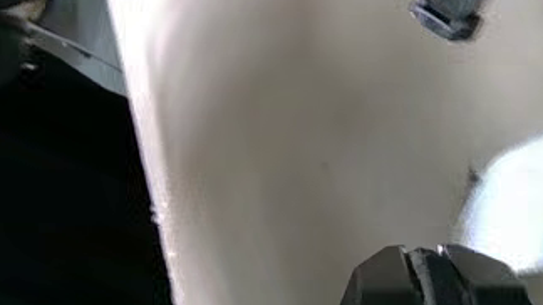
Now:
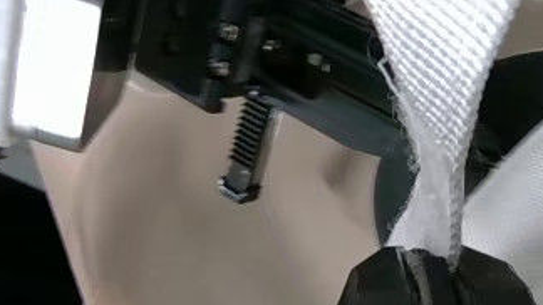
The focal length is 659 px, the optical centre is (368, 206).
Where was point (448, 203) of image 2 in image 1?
moved
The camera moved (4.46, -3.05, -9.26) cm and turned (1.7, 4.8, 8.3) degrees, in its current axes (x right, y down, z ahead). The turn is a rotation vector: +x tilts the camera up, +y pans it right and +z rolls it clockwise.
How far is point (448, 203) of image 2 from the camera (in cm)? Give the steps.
Match in image 1: it moved, so can't triangulate
Estimated depth ≈ 8.0 cm
